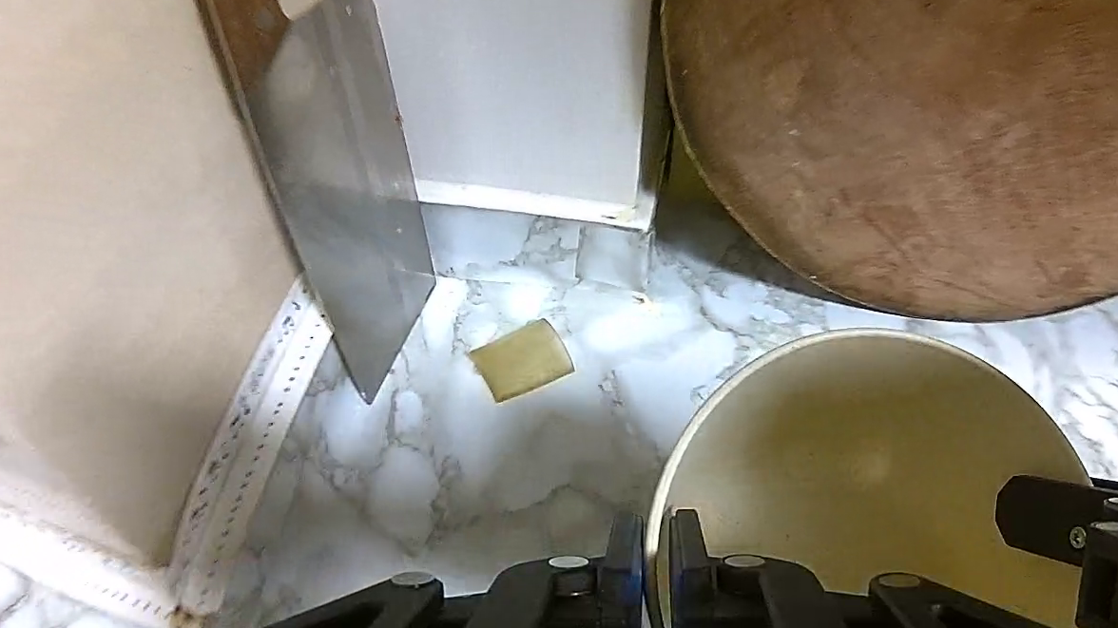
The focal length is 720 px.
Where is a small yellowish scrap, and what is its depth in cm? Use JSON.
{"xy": [523, 358], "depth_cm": 36.2}
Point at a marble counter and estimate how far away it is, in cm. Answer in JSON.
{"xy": [435, 466], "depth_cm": 33.1}
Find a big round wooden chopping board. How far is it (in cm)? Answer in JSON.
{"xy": [1015, 38], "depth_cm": 25.6}
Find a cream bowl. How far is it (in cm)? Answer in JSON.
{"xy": [873, 466], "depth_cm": 19.5}
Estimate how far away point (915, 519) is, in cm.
19.1
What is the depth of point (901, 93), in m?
0.288
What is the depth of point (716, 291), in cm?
41.7
